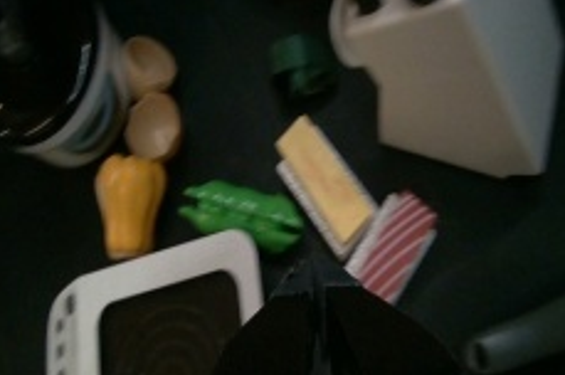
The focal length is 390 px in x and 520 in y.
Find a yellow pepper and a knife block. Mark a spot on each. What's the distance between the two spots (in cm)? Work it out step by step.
Yellow pepper: pixel (129, 191), depth ≈ 28.3 cm
Knife block: pixel (467, 77), depth ≈ 20.6 cm
Difference across the image ≈ 21.7 cm
Depth difference = 28.3 - 20.6 = 7.7 cm
Total distance = √(difference across the image² + depth difference²) = √(21.7² + 7.7²) = 23.0 cm
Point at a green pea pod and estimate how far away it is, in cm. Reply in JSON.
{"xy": [275, 223], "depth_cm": 27.5}
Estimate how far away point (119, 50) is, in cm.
30.3
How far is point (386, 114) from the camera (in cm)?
25.6
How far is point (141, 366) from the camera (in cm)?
27.3
